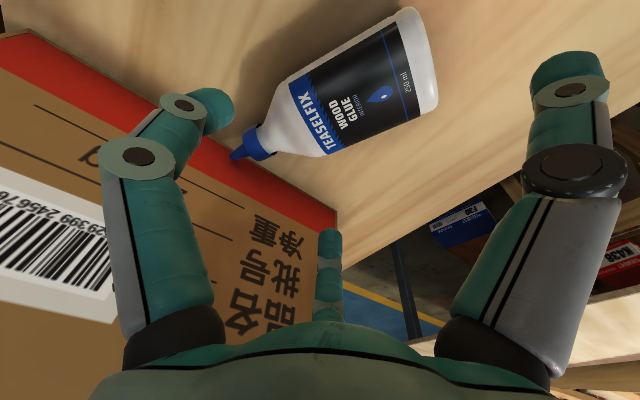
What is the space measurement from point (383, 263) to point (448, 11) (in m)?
1.783

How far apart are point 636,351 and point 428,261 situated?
108.8cm

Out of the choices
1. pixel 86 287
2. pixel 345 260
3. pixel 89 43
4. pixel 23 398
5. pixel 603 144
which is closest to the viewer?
pixel 603 144

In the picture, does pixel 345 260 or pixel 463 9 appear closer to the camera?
pixel 463 9

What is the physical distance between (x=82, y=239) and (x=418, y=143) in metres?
0.253

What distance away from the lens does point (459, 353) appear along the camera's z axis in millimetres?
45

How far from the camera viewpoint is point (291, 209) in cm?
24.2

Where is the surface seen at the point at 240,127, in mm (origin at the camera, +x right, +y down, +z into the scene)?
(-74, -68, 220)

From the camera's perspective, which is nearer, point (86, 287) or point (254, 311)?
point (86, 287)

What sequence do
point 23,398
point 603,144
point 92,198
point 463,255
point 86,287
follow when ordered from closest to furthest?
1. point 603,144
2. point 23,398
3. point 86,287
4. point 92,198
5. point 463,255

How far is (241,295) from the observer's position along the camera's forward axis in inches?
6.41

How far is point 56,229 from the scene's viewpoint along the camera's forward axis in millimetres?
122

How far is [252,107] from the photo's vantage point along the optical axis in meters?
0.206

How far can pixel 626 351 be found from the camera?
655 millimetres

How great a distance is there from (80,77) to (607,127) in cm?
28.6

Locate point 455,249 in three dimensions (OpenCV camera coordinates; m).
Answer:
(0.911, 0.333, 1.582)

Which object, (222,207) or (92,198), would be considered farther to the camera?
(222,207)

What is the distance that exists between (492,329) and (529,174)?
0.041 meters

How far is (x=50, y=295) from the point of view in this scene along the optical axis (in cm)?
10.8

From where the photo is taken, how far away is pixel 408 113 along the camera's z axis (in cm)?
16.3

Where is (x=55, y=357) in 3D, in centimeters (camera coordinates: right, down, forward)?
(-11.2, 6.7, 10.0)

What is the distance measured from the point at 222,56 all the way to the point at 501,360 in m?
0.222

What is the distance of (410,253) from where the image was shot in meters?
1.673
